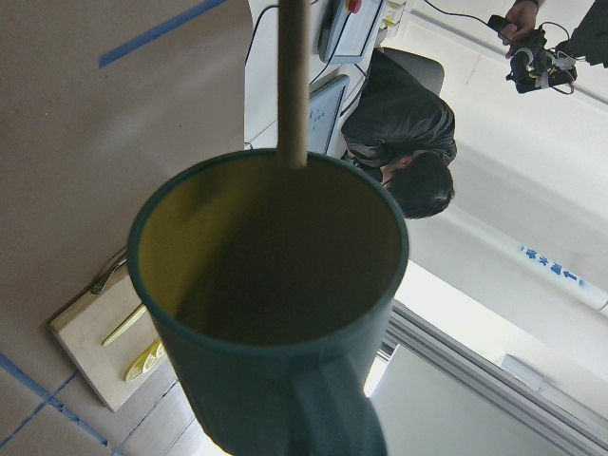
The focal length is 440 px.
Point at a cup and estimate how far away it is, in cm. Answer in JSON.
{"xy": [269, 315], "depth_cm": 18.1}
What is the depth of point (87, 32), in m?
0.344
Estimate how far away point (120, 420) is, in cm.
83.0
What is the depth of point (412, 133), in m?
1.330
